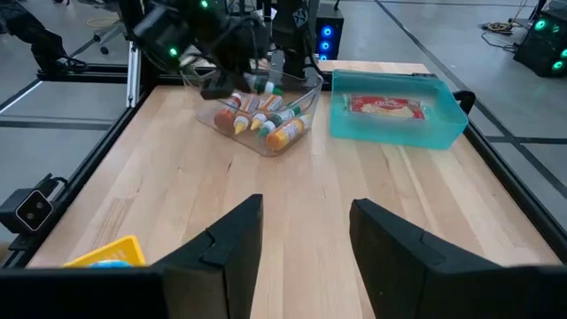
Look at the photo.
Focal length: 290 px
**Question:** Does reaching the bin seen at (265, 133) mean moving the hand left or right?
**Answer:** Left.

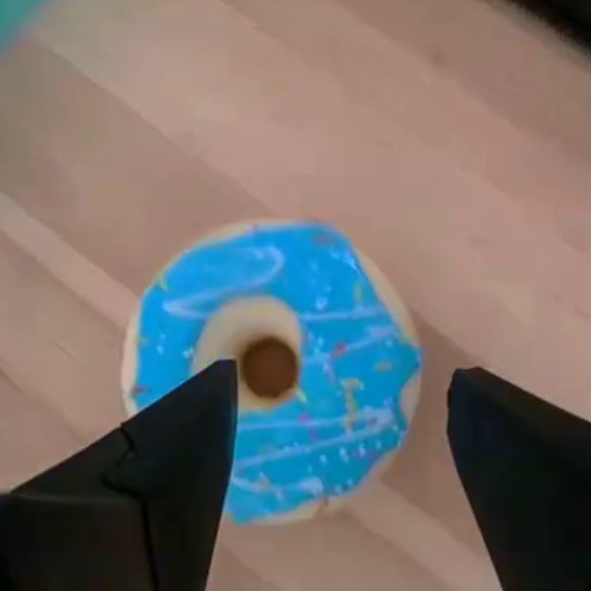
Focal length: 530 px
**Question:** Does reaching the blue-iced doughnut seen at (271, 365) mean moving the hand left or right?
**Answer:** Left.

